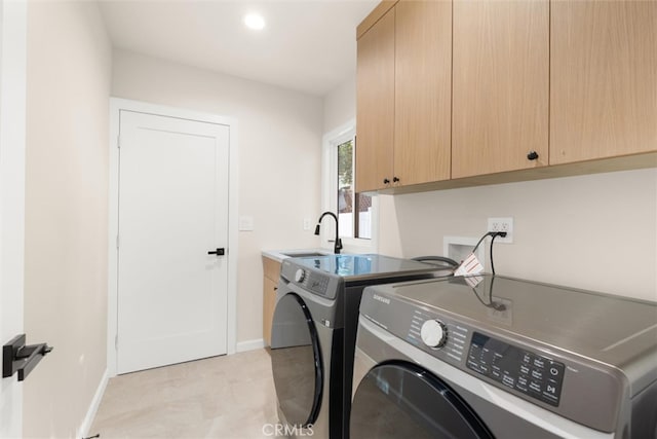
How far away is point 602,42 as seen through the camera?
2.54ft

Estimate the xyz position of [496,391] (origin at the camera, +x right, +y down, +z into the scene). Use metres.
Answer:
(0.32, 0.33, 0.57)

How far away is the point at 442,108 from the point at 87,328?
7.33 ft

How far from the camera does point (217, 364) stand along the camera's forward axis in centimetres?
253

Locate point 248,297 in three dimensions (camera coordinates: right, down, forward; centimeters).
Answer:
(-75, 74, 281)

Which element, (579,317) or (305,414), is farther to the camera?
(305,414)

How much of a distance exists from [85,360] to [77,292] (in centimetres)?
48

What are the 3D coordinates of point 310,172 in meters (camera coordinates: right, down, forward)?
(-0.19, -0.50, 3.12)

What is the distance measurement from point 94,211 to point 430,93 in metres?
2.08

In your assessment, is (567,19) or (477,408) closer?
(477,408)

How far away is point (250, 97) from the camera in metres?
2.83

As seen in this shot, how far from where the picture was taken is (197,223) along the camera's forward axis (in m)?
2.60

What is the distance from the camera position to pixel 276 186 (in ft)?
9.66

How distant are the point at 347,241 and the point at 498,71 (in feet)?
6.29

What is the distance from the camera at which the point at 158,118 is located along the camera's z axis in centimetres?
246

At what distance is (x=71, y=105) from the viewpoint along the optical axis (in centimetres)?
141

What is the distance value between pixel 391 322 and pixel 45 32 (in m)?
1.63

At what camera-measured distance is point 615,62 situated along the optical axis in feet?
2.46

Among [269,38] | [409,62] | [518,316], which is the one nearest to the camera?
[518,316]

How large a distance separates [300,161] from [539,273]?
2.33 metres

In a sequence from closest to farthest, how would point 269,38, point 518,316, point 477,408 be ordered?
point 477,408 → point 518,316 → point 269,38

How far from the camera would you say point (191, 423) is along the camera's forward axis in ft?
5.92
